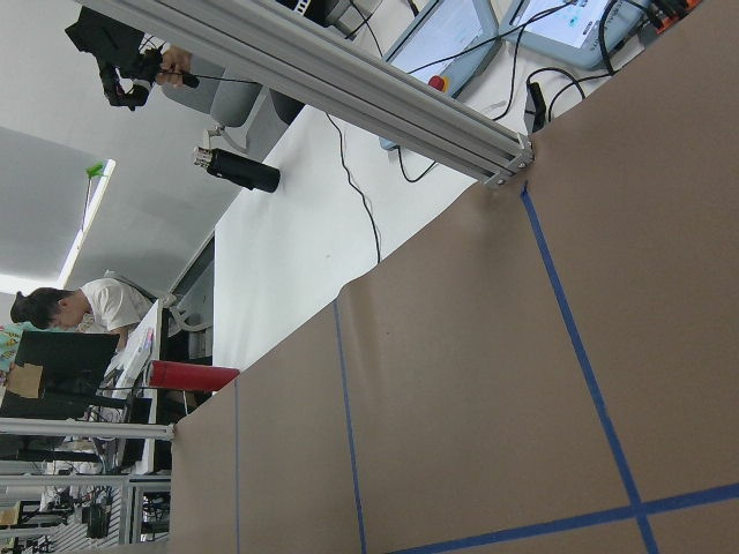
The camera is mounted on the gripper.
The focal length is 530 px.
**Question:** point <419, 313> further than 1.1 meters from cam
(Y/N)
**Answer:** N

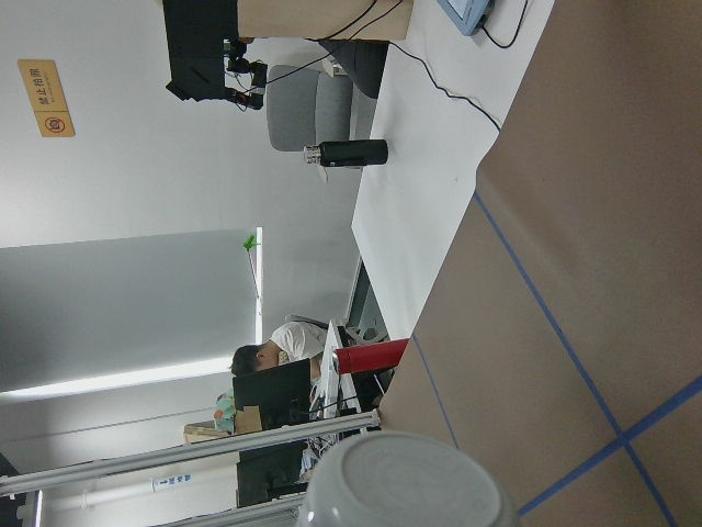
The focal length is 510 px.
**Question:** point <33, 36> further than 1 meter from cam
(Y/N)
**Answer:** Y

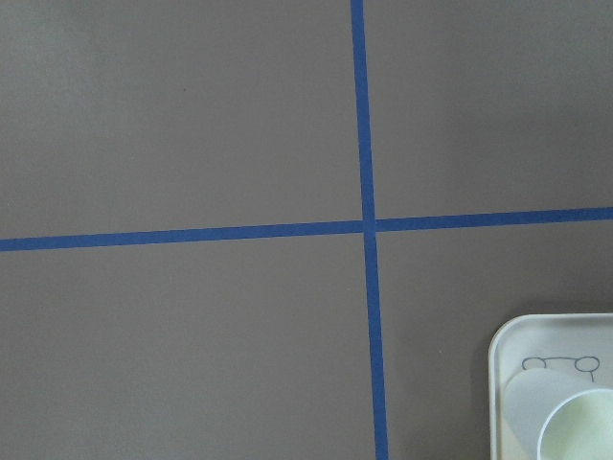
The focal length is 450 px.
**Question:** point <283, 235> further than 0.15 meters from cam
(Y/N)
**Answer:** Y

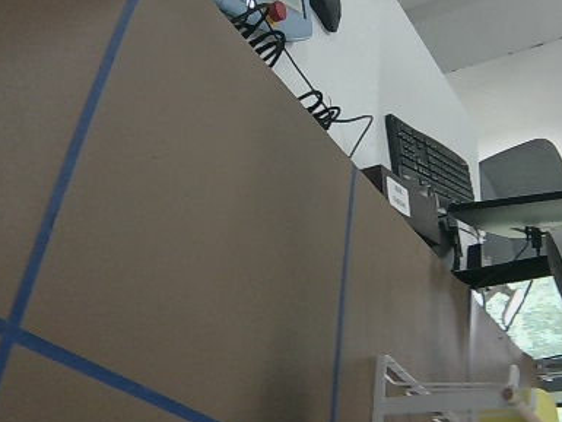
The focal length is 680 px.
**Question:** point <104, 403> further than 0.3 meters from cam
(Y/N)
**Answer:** Y

